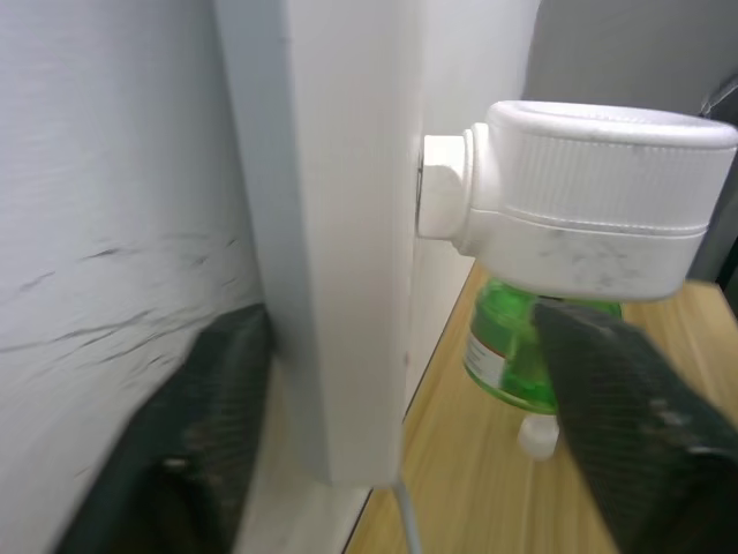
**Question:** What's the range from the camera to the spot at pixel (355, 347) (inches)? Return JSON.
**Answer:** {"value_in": 4}

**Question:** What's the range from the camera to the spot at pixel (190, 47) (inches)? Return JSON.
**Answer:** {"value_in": 3}

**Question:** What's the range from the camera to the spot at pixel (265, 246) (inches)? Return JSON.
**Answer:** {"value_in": 3}

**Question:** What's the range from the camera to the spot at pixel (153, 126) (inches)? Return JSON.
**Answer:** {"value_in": 3}

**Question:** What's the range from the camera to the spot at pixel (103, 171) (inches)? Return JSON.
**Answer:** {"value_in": 3}

